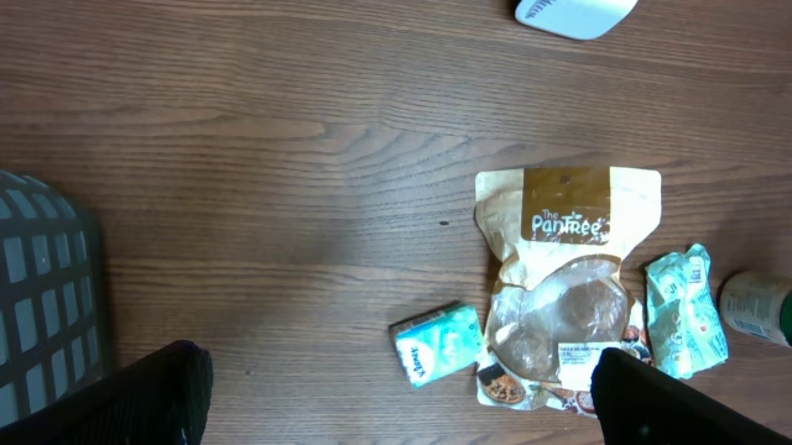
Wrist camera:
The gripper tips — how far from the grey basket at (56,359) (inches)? 9.7 inches
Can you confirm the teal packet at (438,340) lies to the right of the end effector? Yep
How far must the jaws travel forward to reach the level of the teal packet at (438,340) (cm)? 19.7 centimeters
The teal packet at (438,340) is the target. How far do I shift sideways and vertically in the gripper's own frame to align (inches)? Right: 1.4 inches; down: 6.7 inches
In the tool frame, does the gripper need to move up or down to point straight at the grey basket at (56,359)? Down
